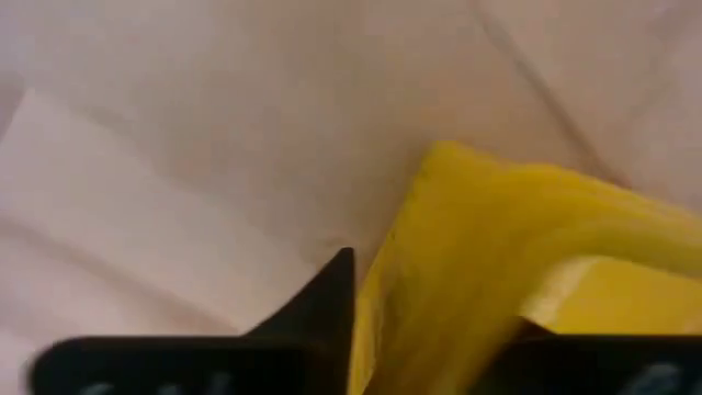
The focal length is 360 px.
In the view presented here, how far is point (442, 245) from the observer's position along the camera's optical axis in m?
0.110

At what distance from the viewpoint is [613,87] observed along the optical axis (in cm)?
10.0

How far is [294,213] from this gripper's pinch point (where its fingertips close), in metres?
0.031

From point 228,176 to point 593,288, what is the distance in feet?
0.454

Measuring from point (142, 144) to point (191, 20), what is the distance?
3.7 centimetres

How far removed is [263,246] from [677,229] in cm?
14.6

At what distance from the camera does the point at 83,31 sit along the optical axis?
85mm

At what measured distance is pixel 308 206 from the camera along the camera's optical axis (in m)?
0.113

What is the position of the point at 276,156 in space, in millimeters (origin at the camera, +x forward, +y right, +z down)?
(104, -21, -13)

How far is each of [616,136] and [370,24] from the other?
8.3 cm

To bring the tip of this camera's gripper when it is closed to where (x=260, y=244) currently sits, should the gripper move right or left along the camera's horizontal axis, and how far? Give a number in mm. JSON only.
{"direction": "left", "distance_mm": 40}

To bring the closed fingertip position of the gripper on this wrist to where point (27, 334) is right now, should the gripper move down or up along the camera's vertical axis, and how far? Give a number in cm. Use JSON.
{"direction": "down", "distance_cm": 3.0}

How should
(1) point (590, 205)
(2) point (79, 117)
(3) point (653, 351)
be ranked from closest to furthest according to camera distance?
(3) point (653, 351)
(2) point (79, 117)
(1) point (590, 205)

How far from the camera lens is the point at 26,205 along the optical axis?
0.343 feet

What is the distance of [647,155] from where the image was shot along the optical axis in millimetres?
111

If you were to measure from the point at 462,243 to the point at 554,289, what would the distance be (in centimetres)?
5.2

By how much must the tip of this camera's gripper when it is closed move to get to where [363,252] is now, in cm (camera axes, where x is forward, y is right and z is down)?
(1.3, -0.5, 0.0)

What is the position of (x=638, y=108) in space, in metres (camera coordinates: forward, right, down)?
(0.104, 0.086, -0.027)

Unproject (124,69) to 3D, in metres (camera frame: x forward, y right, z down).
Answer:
(0.090, -0.057, -0.033)

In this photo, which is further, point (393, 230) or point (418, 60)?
point (393, 230)

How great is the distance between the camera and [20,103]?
0.091 meters

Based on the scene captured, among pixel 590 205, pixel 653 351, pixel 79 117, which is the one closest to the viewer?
pixel 653 351

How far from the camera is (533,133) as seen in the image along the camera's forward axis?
0.106 m

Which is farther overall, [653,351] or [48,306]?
[48,306]

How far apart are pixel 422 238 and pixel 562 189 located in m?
0.049

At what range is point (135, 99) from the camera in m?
0.093
